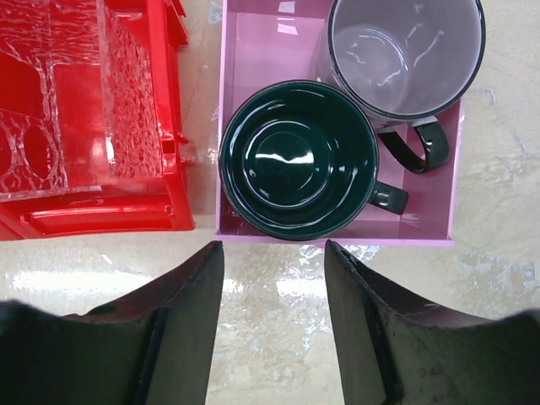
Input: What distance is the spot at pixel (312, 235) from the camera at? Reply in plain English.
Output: The spot at pixel (312, 235) is at a depth of 7.4 inches.
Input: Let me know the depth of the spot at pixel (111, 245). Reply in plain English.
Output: The z-distance from the camera to the spot at pixel (111, 245) is 10.6 inches.
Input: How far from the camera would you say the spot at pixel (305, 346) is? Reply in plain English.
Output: The distance between the camera and the spot at pixel (305, 346) comes out to 11.3 inches.
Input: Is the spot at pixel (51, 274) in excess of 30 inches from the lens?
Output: No.
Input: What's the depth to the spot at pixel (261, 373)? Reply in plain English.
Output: The distance between the camera and the spot at pixel (261, 373) comes out to 11.3 inches.
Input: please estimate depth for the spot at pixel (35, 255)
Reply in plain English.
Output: The spot at pixel (35, 255) appears at a camera distance of 10.4 inches.
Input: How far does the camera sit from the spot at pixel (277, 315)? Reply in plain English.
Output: The distance between the camera and the spot at pixel (277, 315) comes out to 11.1 inches.
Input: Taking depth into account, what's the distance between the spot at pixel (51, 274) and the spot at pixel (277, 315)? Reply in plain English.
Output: As the crow flies, the spot at pixel (51, 274) to the spot at pixel (277, 315) is 7.4 inches.
